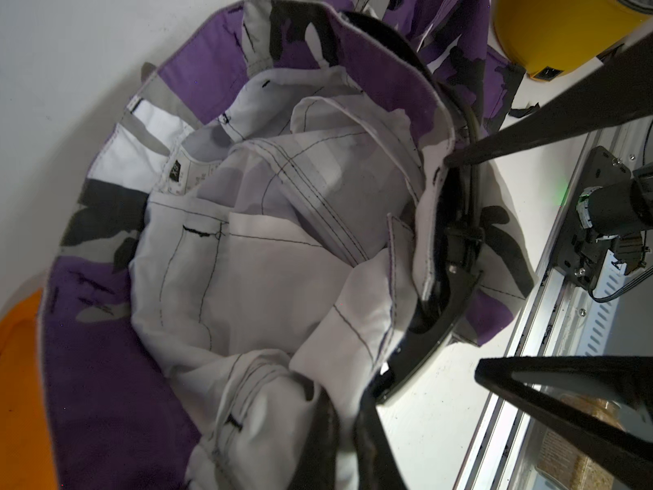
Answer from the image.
- Please tell me the depth of the white label located at (198, 176) as seen from the camera.
- about 8.1 inches
- Depth ordering question: the surface at (594, 104) in front of the surface at (426, 470) relative to the camera?
- yes
- Please report the distance between the lens and the surface at (62, 246).
- about 5.5 inches
- I'd like to know how much farther the surface at (210, 278) is than the surface at (601, 448) from where the camera is.
- about 3.2 inches
- is the surface at (261, 204) further away than 10 inches from cam
- no
- Tell me the distance between the camera and the surface at (563, 69).
- about 14.3 inches
- What is the direct line distance between the surface at (594, 104) and the white label located at (198, 176)?
- about 8.4 inches
- Say how far the surface at (210, 278) is from the surface at (62, 246).
- about 2.6 inches
